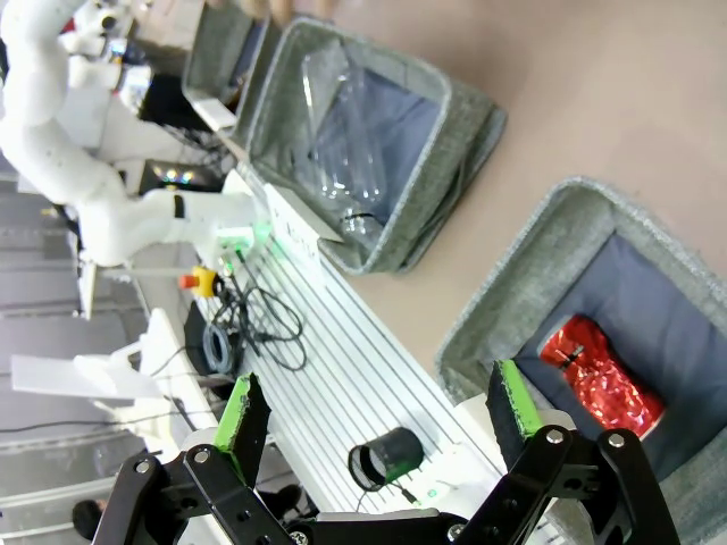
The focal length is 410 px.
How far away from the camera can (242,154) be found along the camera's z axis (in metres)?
0.640

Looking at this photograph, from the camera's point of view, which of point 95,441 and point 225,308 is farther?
point 95,441

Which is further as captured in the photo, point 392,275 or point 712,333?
point 392,275

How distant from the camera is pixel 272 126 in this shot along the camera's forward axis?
1.792ft

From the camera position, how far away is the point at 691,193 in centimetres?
27.3

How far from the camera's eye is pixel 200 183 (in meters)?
2.169

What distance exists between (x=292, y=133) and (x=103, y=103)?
5.093 metres

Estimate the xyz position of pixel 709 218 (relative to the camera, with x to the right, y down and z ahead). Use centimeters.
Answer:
(29.4, -5.3, 26.3)

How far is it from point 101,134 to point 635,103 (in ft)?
19.222

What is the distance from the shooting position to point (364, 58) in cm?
48.5

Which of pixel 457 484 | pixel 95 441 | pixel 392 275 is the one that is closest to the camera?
pixel 392 275

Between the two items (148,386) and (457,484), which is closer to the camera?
(457,484)

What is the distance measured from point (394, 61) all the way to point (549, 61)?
0.177m

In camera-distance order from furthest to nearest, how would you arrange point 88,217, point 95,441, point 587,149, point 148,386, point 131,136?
point 131,136
point 95,441
point 148,386
point 88,217
point 587,149

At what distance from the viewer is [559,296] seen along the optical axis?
13.91 inches

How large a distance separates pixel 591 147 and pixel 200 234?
791 mm

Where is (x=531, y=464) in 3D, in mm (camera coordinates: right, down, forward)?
(43, 47, 93)

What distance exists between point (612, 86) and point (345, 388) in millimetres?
649

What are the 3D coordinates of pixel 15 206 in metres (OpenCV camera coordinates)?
(-3.804, -0.814, 3.321)

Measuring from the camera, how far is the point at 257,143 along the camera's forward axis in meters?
0.548

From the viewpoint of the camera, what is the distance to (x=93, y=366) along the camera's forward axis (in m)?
0.934

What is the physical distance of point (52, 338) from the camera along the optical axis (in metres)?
3.078

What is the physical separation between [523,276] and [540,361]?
0.089 meters
